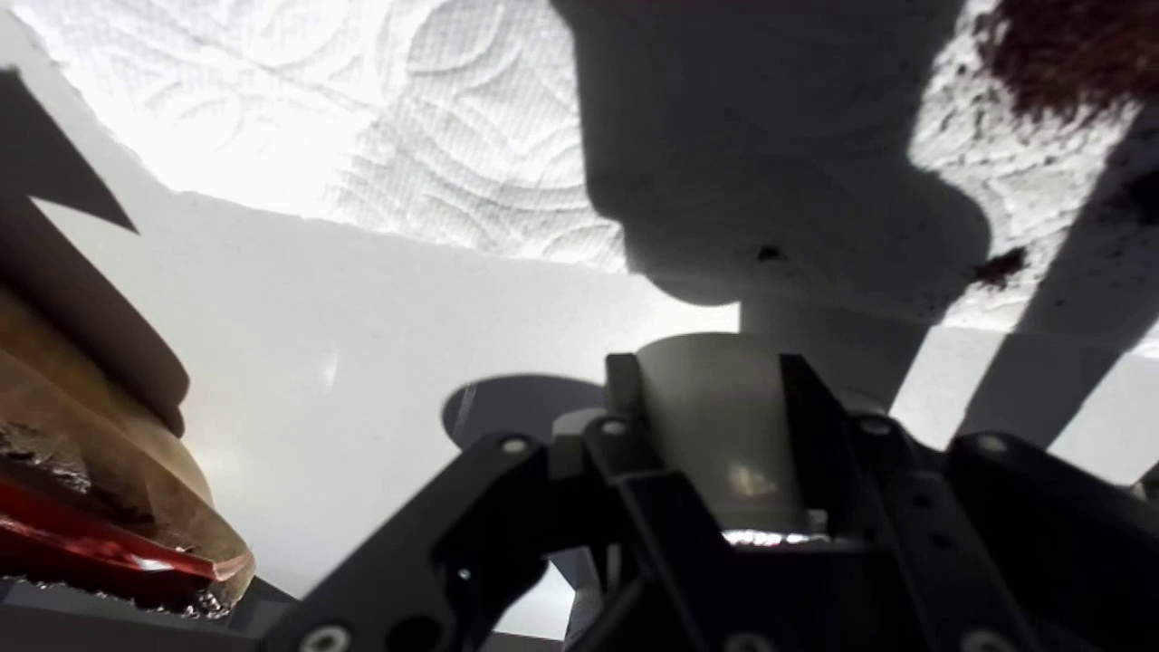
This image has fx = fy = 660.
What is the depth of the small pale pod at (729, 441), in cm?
14.9
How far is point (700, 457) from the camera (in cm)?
14.2
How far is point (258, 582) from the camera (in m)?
0.514
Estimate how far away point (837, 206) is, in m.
0.140
